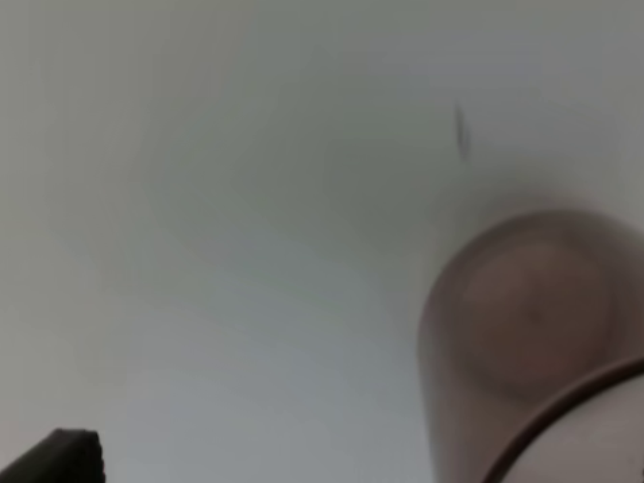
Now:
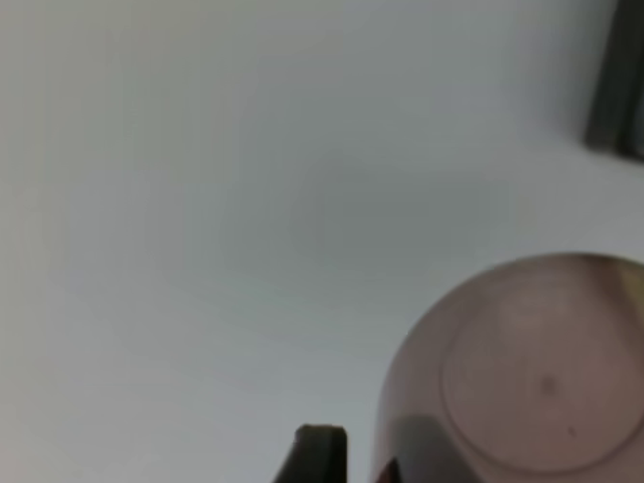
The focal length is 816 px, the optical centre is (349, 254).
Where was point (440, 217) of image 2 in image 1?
[394, 3]
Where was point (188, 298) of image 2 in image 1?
[104, 126]
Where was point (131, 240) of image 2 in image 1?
[26, 58]
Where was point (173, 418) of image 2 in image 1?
[105, 270]
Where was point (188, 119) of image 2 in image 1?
out of view
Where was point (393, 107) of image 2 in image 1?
out of view
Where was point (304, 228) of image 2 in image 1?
[232, 29]
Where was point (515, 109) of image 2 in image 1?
out of view
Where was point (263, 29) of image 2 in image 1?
out of view
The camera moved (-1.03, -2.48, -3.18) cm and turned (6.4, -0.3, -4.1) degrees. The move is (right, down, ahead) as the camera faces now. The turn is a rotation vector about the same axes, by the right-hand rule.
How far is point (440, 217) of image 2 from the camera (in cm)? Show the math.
Match in image 1: (394, 3)
Lens distortion: small
Corrected for the turn = (394, 3) rotated by (-6.4, 0.3, 4.1) degrees = (411, 104)
Disparity in y = 104 − 217 = -113 px
Pixels from centre = 104 − 254 = -150 px
Depth = (focal length × move down − pixels from centre × move ahead) / disparity = (816 × (-2.48) − (-150) × (-3.18)) / (-113) = (-2023.68 − 477) / (-113) = -2500.68 / (-113) = 22.1 cm
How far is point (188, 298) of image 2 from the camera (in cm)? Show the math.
Match in image 1: (104, 126)
Lens distortion: small
Corrected for the turn = (104, 126) rotated by (-6.4, 0.3, 4.1) degrees = (118, 201)
Disparity in y = 201 − 298 = -97 px
Pixels from centre = 201 − 254 = -53 px
Depth = (focal length × move down − pixels from centre × move ahead) / disparity = (816 × (-2.48) − (-53) × (-3.18)) / (-97) = (-2023.68 − 168.54) / (-97) = -2192.22 / (-97) = 22.6 cm
